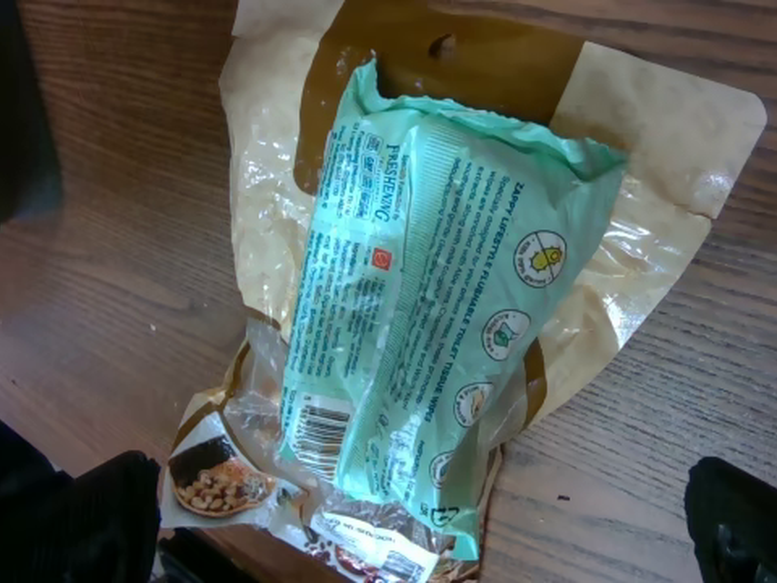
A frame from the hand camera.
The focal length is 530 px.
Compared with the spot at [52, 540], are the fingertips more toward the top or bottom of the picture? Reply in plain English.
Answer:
The fingertips are nearer the top of the picture than the spot at [52, 540].
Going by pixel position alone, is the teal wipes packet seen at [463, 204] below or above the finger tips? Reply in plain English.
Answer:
The teal wipes packet seen at [463, 204] appears above the finger tips in the camera image.
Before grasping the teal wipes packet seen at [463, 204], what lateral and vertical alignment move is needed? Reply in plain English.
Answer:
Translate 6 millimetres to the right and 39 millimetres up.
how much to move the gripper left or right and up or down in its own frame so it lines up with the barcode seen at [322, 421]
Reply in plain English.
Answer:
Aligning the claw with the barcode seen at [322, 421] in the end effector's frame takes 32 millimetres to the left and 26 millimetres down.
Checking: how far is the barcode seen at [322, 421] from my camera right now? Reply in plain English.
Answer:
Roughly 150 millimetres.
